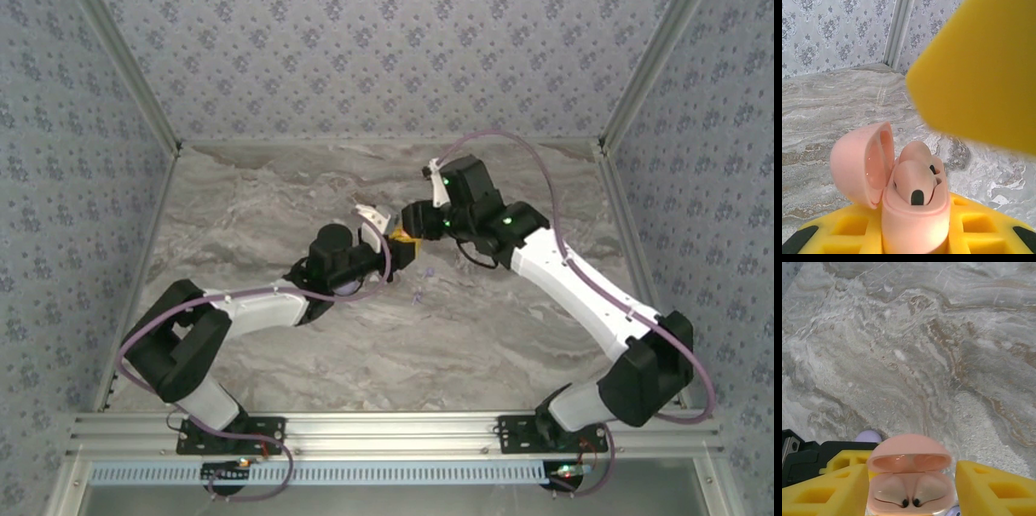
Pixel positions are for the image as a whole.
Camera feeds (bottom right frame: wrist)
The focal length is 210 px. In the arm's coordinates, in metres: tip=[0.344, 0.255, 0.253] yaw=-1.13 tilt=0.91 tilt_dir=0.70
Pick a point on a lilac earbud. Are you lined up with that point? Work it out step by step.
Lilac earbud: pixel (954, 513)
Spot straight below the gripper: (925, 473)
Gap right in the picture ≈ -0.015 m (measured in the arm's xy plane; from this camera angle, the point appears right of the landing spot)
Gap up in the picture ≈ -0.043 m
Picture right, in the arm's axes = (cos(yaw), sin(yaw)) = (cos(-1.13), sin(-1.13)) = (0.427, -0.904)
Picture up, in the arm's axes = (-sin(yaw), cos(yaw)) = (0.904, 0.427)
Move = gap right × picture right + gap up × picture up = -0.015 × (0.427, -0.904) + (-0.043) × (0.904, 0.427) = (-0.045, -0.005) m
Goal = tip + move = (0.344, 0.255) + (-0.045, -0.005) = (0.299, 0.250) m
Distance to move = √((-0.045)² + (-0.005)²) = 0.045 m
Lined up (within 0.02 m)? 0.045 ≥ 0.02, so no
